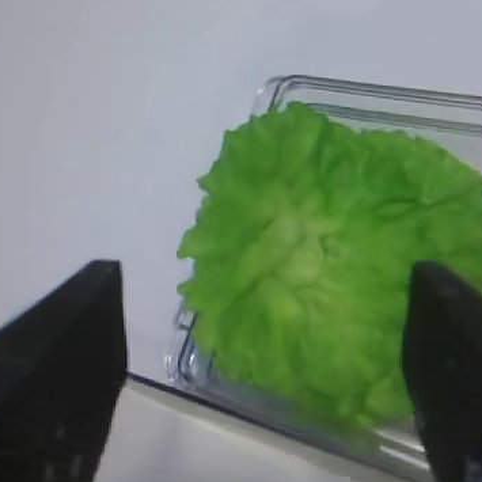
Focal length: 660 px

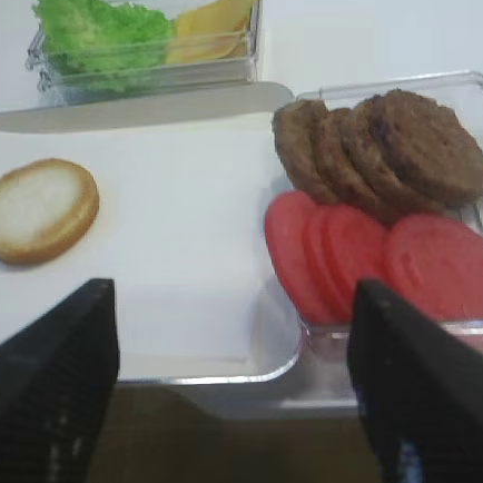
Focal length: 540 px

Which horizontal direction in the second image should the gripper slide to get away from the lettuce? Right
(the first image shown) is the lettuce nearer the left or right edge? Right
